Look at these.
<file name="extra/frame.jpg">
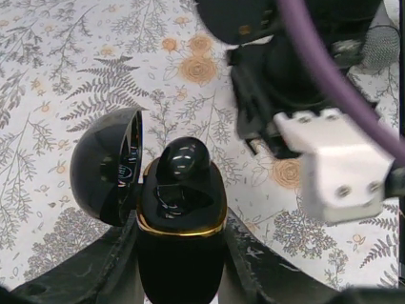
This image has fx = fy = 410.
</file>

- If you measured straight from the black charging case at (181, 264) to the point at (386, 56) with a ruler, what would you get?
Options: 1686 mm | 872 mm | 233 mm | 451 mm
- 451 mm
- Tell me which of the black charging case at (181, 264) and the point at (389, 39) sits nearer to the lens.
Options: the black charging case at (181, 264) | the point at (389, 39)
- the black charging case at (181, 264)
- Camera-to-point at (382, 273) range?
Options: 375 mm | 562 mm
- 375 mm
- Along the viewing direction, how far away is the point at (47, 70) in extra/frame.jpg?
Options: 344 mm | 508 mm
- 508 mm
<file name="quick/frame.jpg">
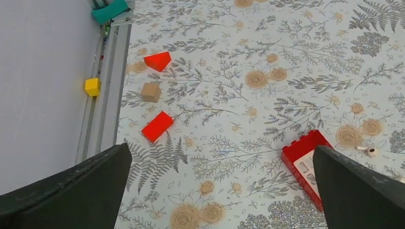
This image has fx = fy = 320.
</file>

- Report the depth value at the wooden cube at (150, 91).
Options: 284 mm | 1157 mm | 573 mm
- 573 mm
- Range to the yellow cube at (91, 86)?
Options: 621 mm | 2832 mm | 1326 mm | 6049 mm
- 621 mm
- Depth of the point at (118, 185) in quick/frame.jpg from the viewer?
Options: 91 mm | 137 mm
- 137 mm
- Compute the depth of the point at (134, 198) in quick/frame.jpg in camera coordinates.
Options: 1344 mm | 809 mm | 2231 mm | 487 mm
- 487 mm
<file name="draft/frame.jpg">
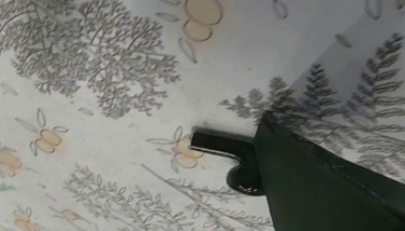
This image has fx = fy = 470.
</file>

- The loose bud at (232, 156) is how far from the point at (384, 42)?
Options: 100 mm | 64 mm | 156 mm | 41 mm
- 64 mm
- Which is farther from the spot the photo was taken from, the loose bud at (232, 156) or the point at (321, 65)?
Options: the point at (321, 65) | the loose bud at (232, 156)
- the loose bud at (232, 156)
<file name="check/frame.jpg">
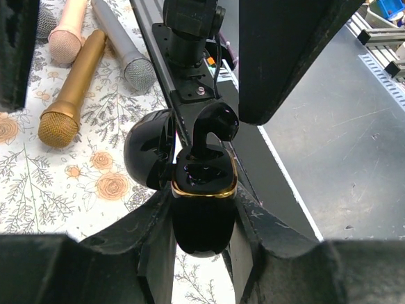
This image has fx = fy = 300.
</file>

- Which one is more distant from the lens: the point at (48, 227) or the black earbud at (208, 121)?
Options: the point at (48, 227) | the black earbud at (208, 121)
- the point at (48, 227)
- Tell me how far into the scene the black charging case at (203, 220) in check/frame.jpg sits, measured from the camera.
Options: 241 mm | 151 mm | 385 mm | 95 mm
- 95 mm
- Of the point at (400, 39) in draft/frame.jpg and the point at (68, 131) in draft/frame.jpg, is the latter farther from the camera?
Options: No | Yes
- Yes
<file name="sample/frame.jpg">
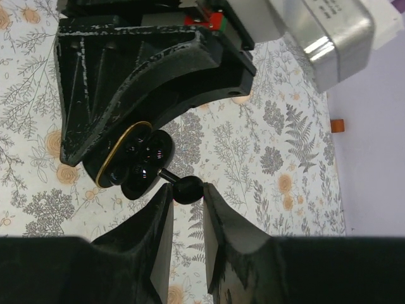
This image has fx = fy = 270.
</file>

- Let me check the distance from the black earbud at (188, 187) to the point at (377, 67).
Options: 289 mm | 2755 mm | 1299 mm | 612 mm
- 612 mm
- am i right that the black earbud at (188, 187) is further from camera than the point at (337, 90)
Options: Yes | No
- No
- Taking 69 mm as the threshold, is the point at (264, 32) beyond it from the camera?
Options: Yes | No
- Yes
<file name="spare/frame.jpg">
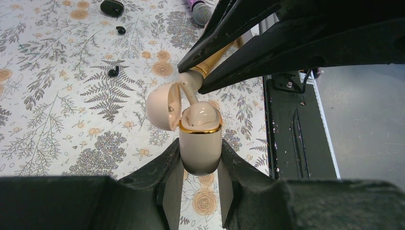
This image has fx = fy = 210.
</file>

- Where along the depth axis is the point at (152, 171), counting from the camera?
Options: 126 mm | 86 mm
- 86 mm
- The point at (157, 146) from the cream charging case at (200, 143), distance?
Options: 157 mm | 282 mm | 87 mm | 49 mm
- 282 mm
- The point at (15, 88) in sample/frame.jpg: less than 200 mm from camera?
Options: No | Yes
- No
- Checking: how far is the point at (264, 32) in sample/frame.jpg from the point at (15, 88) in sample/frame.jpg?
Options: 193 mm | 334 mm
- 334 mm
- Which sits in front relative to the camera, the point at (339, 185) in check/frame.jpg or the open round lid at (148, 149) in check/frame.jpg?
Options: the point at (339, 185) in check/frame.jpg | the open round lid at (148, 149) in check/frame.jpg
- the open round lid at (148, 149) in check/frame.jpg
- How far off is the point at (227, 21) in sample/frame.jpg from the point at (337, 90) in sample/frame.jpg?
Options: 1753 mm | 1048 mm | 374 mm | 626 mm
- 626 mm
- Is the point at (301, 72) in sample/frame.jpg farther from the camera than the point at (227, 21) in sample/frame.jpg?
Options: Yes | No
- Yes
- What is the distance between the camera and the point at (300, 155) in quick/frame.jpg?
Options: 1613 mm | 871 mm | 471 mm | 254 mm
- 471 mm
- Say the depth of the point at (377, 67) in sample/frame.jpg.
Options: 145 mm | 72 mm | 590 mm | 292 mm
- 590 mm
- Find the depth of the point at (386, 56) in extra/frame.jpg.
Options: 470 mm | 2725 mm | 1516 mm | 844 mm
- 470 mm
